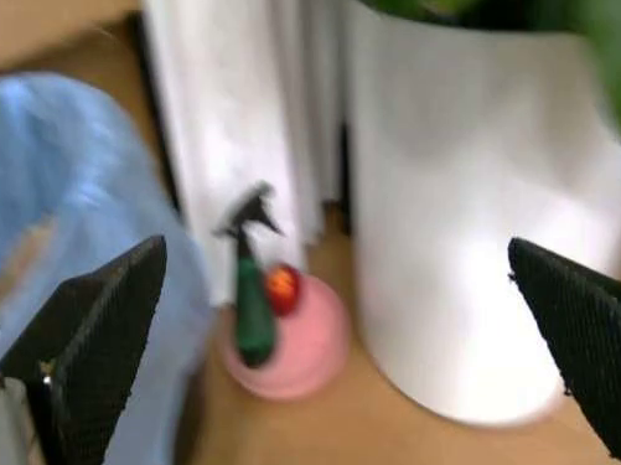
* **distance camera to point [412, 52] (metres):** 0.390
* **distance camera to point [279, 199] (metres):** 0.670
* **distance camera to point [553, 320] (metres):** 0.102
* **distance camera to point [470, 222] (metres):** 0.411
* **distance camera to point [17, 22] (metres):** 0.469
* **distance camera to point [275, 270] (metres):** 0.669
